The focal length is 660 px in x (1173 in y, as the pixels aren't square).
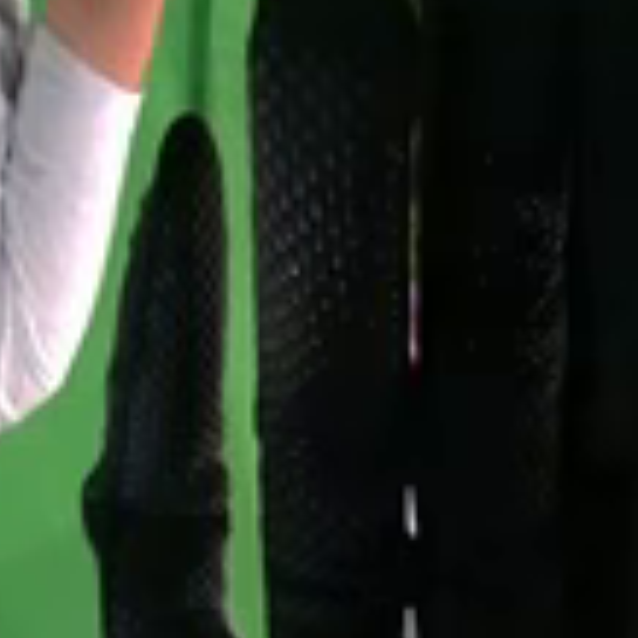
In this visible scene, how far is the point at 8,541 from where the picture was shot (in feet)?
4.30

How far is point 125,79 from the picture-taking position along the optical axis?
2.221ft

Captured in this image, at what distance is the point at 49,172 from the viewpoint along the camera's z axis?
2.255ft

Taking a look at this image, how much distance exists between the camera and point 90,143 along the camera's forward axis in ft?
2.25

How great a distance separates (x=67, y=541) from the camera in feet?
4.53

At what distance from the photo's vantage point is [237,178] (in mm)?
1335

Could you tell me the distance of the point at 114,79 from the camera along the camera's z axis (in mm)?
673

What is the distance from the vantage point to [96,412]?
4.537ft

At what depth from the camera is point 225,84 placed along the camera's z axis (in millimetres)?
1327
